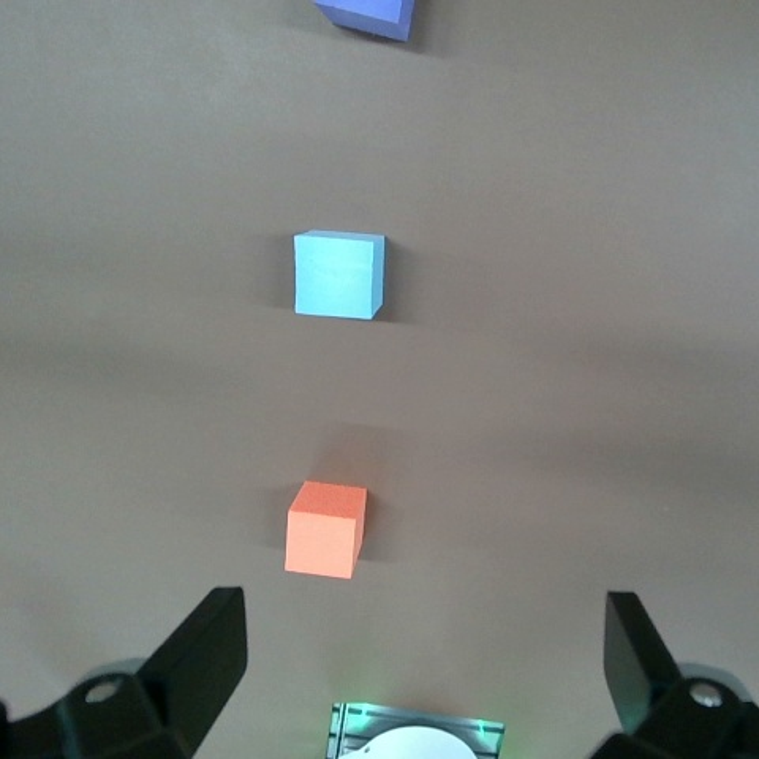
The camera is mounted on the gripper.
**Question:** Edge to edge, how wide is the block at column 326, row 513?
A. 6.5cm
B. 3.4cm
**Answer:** A. 6.5cm

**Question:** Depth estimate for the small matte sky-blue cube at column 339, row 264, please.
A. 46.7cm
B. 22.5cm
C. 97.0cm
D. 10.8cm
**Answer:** A. 46.7cm

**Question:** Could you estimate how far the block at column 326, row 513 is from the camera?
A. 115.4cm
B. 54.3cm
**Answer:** B. 54.3cm

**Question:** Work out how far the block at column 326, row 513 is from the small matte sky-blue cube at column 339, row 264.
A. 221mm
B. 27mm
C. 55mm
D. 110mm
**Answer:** A. 221mm

